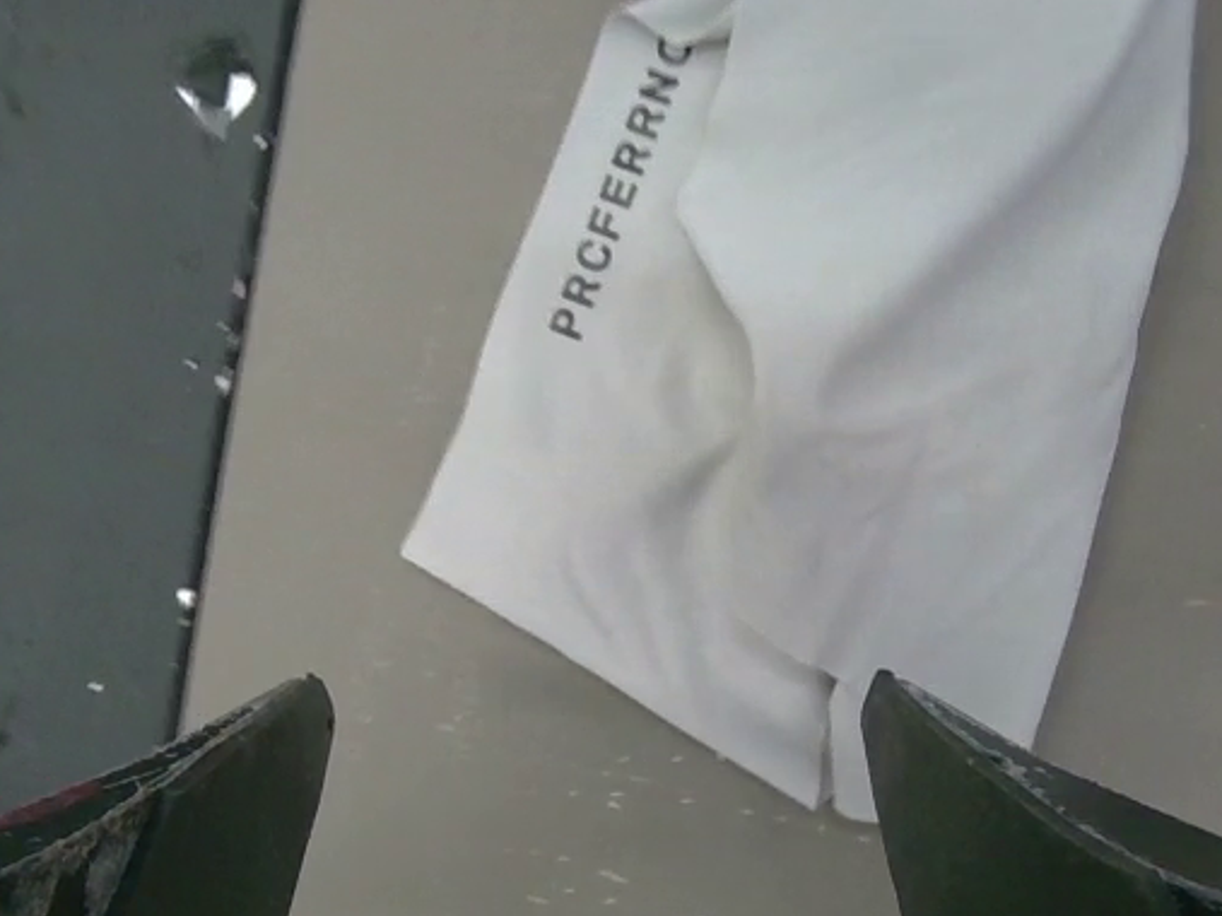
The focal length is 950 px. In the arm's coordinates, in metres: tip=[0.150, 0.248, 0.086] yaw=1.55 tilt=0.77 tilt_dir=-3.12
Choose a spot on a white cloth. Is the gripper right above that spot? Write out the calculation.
White cloth: at (782, 447)
Going straight down, the gripper lands at: (612, 628)
Gap right in the picture ≈ 0.039 m
Gap up in the picture ≈ 0.044 m
Picture right, in the arm's axes = (cos(yaw), sin(yaw)) = (cos(1.55), sin(1.55)) = (0.021, 1.000)
Picture up, in the arm's axes = (-sin(yaw), cos(yaw)) = (-1.000, 0.021)
Move = gap right * picture right + gap up * picture up = 0.039 * (0.021, 1.000) + 0.044 * (-1.000, 0.021) = (-0.043, 0.040) m
New position = tip + move = (0.150, 0.248) + (-0.043, 0.040) = (0.107, 0.288) m
Distance to move = sqrt((-0.043)^2 + 0.040^2) = 0.059 m
Lined up (within 0.02 m)? 0.059 >= 0.02, so no
